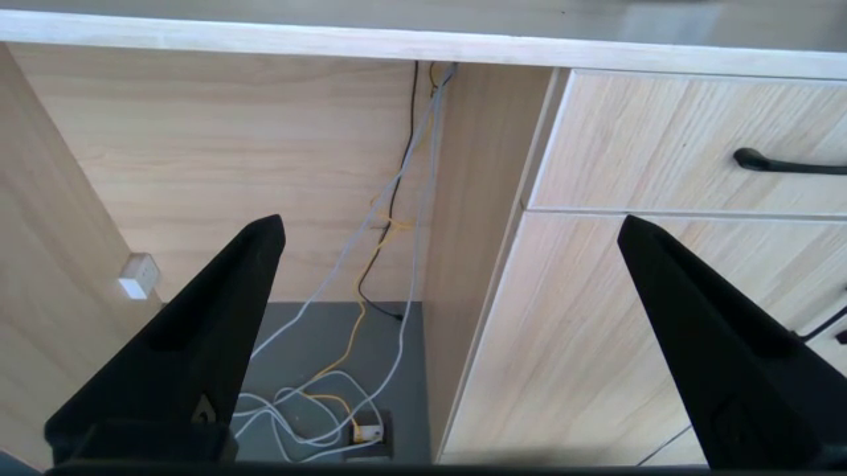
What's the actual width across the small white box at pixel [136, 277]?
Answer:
The small white box at pixel [136, 277] measures 8.7 cm across.
